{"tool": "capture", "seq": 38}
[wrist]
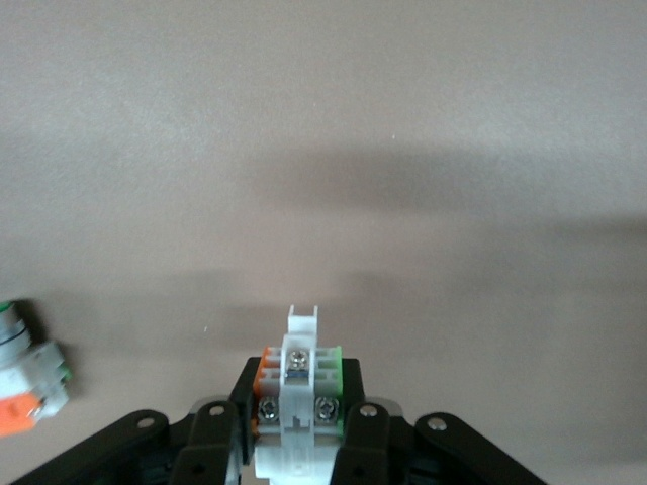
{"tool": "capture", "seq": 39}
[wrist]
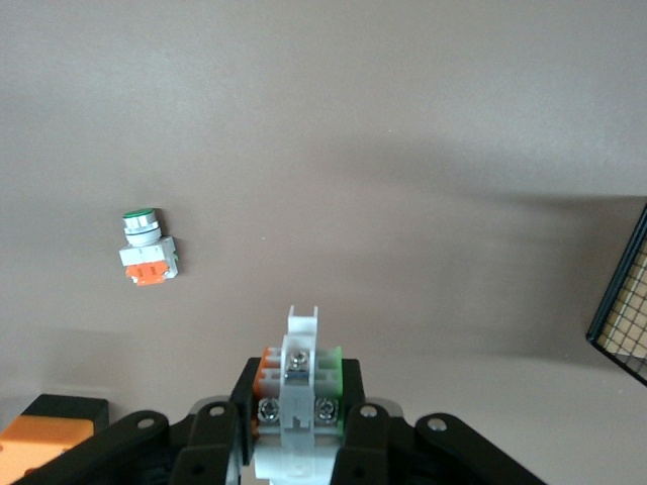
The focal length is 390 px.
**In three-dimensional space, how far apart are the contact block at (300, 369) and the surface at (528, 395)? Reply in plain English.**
Best guess: 403 mm.

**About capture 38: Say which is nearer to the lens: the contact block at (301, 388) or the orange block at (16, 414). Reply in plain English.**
The contact block is closer.

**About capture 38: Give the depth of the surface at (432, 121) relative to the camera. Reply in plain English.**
206 mm, roughly.

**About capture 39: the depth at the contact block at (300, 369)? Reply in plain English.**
It's roughly 128 mm from the lens.

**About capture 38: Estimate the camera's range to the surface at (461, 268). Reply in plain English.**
Close to 227 mm.

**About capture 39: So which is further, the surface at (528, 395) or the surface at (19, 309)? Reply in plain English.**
The surface at (528, 395), I'd say.

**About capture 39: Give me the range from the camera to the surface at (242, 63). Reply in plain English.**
The surface at (242, 63) sits about 318 mm away.

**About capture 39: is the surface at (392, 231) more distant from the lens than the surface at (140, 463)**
Yep

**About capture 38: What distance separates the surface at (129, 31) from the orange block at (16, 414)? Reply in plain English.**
I get 197 mm.

